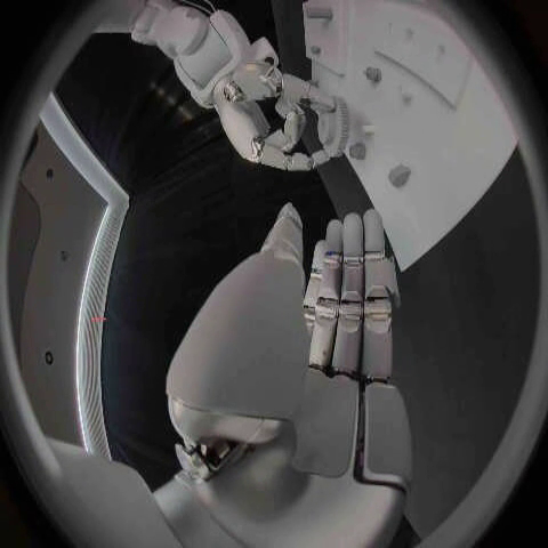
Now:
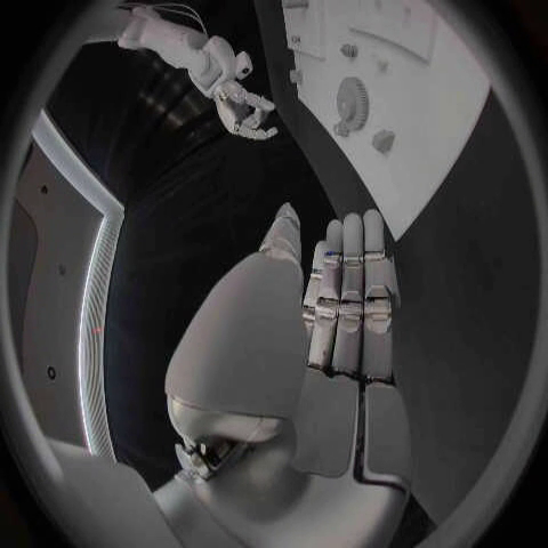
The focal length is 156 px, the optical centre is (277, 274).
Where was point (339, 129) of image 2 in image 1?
[354, 151]
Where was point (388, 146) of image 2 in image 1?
[403, 181]
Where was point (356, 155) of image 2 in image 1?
[369, 180]
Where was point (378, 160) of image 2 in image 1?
[392, 191]
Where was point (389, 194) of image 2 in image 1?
[399, 226]
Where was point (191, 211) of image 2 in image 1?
[196, 208]
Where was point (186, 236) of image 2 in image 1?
[190, 233]
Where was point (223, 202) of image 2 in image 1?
[229, 202]
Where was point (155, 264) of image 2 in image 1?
[158, 257]
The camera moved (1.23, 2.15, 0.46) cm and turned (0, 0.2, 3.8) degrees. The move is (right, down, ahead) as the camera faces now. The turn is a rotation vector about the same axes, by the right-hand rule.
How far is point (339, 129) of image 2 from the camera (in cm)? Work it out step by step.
Same point in image 1: (354, 151)
Lens distortion: too large to triangulate
Depth ≈ 19.1 cm
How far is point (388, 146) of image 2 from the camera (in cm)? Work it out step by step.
Same point in image 1: (403, 181)
Lens distortion: too large to triangulate
Depth ≈ 12.7 cm
